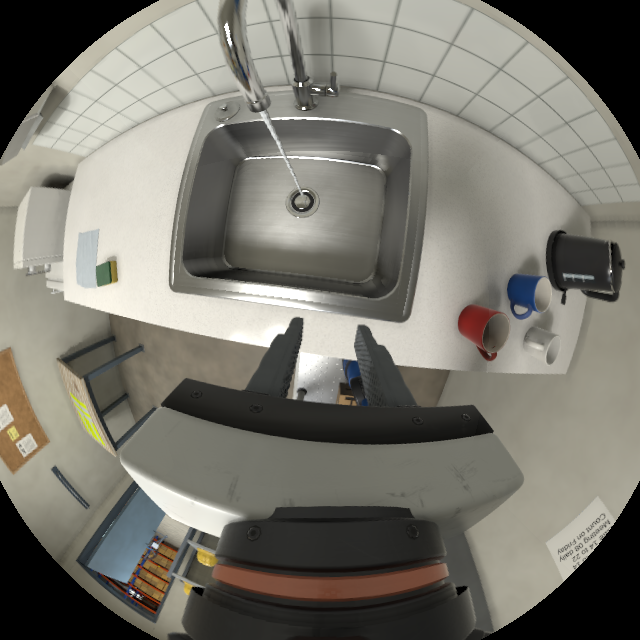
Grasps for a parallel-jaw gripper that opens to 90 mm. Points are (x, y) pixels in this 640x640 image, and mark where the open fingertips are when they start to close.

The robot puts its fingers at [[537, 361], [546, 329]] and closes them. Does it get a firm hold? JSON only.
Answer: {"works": true}

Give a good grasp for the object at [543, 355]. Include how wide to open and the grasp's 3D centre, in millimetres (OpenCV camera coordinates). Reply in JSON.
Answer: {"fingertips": [[535, 361], [546, 328]], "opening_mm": 87, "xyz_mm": [552, 63, 330]}

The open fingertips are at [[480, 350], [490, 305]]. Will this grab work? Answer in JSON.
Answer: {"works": true}

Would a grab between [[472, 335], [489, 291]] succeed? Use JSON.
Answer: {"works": false, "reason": "finger_hits_object"}

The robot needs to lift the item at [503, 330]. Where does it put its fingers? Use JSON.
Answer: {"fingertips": [[478, 349], [495, 307]]}

